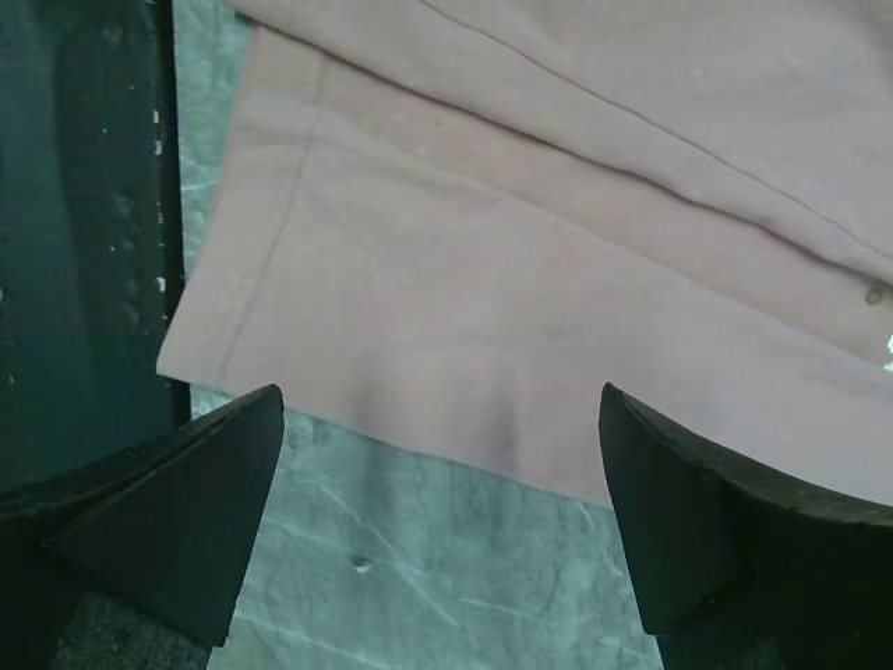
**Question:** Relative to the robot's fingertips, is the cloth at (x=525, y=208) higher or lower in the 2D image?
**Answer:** higher

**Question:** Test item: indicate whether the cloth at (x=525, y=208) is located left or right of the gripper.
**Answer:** right

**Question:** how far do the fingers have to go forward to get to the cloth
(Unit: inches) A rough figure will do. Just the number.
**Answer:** 4

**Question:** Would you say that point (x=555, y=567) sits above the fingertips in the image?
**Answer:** no

